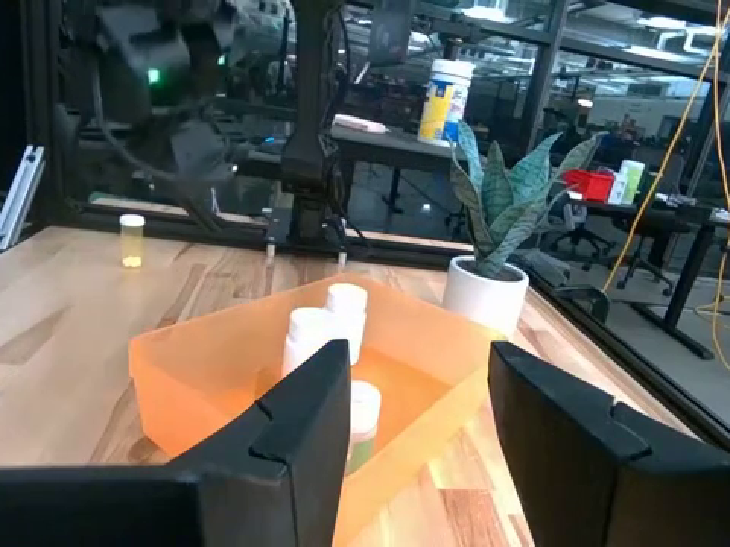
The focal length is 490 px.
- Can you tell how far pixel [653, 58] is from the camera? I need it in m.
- 3.4 m
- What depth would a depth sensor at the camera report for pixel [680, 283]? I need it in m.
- 2.8 m
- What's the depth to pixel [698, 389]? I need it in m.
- 2.2 m
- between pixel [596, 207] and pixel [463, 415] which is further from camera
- pixel [596, 207]
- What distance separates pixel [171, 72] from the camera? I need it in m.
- 0.4 m
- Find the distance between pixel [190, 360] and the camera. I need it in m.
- 0.4 m
